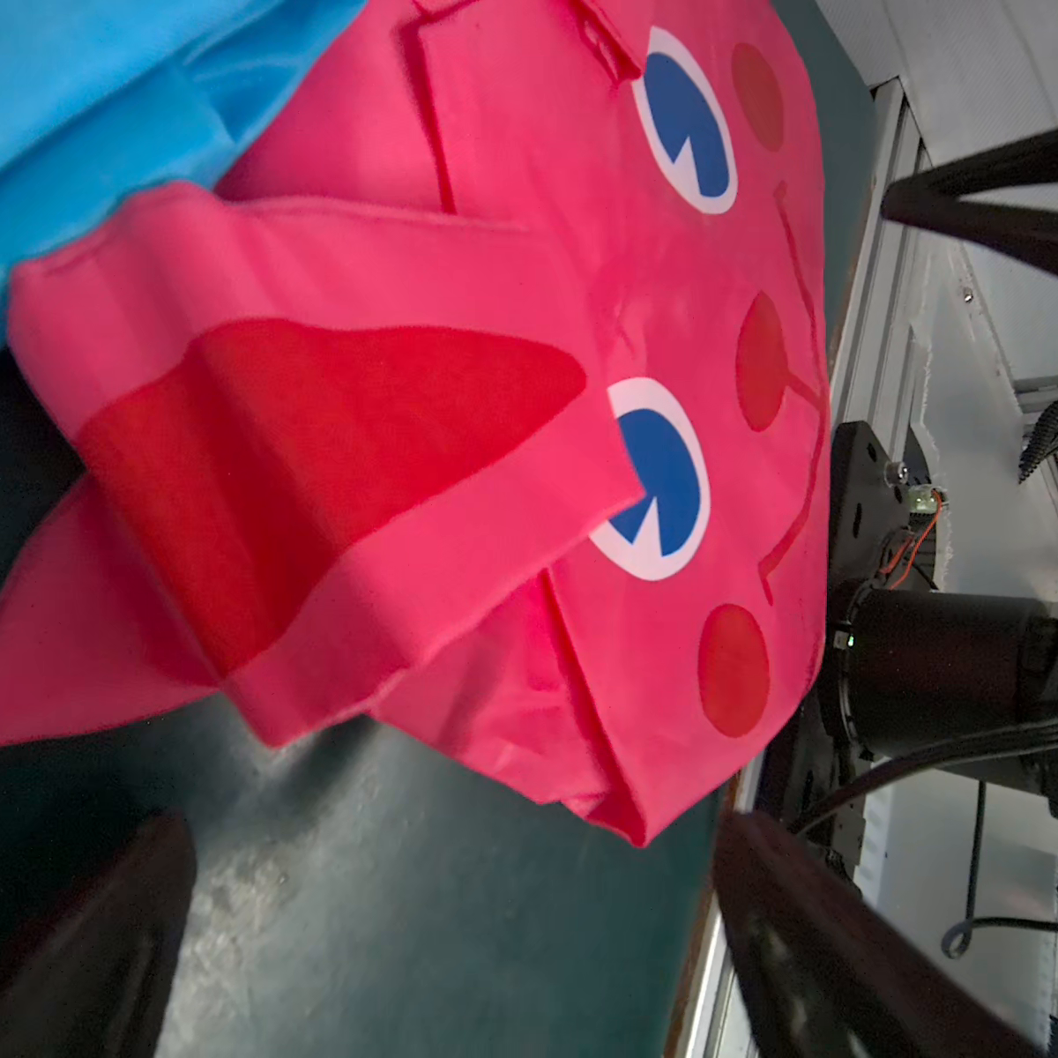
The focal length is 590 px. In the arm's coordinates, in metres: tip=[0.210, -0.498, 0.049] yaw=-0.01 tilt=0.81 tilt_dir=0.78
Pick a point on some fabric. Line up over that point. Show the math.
Fabric: at (598, 655)
Going straight down, the gripper lands at: (365, 790)
Gap right in the image ≈ 0.043 m
Gap up in the image ≈ 0.025 m
Image right, in the arm's axes = (cos(yaw), sin(yaw)) = (cos(-0.01), sin(-0.01)) = (1.000, -0.010)
Image up, in the arm's axes = (-sin(yaw), cos(yaw)) = (0.010, 1.000)
Move = gap right × image right + gap up × image up = 0.043 × (1.000, -0.010) + 0.025 × (0.010, 1.000) = (0.043, 0.025) m
Target = tip + move = (0.210, -0.498) + (0.043, 0.025) = (0.253, -0.473) m
Length of the move = √(0.043² + 0.025²) = 0.050 m
Lined up before moving (within 0.02 m)? 0.050 ≥ 0.02, so no
